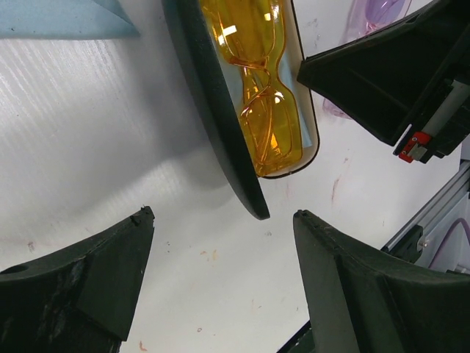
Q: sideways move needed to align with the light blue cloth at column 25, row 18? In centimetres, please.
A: Left: 9.4 centimeters
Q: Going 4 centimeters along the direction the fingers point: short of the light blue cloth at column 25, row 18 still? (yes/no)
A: Yes
